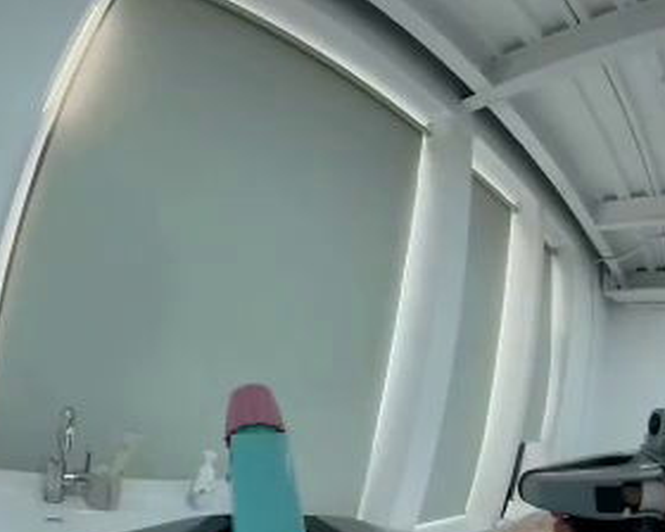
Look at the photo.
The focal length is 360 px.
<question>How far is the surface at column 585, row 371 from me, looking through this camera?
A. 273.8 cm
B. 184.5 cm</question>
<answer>A. 273.8 cm</answer>
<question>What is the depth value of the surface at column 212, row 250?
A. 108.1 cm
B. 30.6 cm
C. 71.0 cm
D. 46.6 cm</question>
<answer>A. 108.1 cm</answer>
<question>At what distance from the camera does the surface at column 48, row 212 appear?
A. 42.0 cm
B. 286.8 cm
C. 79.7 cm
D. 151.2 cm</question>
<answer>C. 79.7 cm</answer>
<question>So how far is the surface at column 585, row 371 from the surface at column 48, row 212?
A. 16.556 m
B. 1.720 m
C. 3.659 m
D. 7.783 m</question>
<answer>C. 3.659 m</answer>
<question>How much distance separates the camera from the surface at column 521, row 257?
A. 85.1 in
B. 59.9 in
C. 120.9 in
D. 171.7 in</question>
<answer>A. 85.1 in</answer>
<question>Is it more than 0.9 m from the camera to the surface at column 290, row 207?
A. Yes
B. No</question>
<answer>A. Yes</answer>
